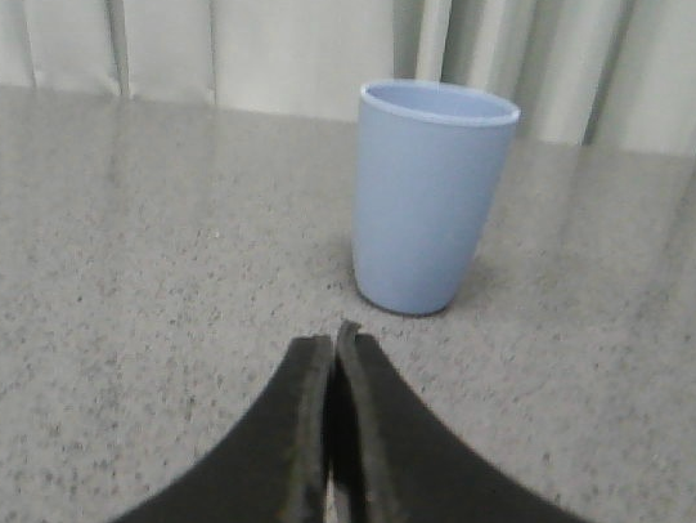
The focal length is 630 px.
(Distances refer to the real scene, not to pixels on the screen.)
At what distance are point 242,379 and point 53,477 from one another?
8.0 centimetres

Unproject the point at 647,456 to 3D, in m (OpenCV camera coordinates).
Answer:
(0.118, 0.077, 0.259)

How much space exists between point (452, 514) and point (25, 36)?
66.0 centimetres

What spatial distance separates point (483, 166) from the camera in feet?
0.942

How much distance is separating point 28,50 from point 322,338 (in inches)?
23.89

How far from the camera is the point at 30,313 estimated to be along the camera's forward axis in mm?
289

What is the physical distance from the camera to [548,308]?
0.357 meters

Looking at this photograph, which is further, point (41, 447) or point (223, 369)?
point (223, 369)

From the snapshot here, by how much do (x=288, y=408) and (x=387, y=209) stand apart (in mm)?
217

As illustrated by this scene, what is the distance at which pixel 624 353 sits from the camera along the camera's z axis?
326mm

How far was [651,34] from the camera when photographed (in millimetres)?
675

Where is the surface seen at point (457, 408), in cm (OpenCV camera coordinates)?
(4.6, 6.1, 27.0)

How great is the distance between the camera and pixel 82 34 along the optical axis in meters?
0.590

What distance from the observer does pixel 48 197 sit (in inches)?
15.92

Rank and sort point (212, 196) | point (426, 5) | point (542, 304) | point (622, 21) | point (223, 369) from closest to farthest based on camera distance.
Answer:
1. point (223, 369)
2. point (542, 304)
3. point (212, 196)
4. point (426, 5)
5. point (622, 21)

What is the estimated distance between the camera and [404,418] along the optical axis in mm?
88

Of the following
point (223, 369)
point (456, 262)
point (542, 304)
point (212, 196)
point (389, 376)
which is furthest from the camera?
point (212, 196)

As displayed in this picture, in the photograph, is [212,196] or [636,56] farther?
[636,56]

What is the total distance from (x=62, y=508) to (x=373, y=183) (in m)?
0.183

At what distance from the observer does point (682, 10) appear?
65.8cm

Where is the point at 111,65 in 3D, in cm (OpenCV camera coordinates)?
(-23.2, -19.2, 60.7)

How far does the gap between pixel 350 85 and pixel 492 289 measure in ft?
1.133
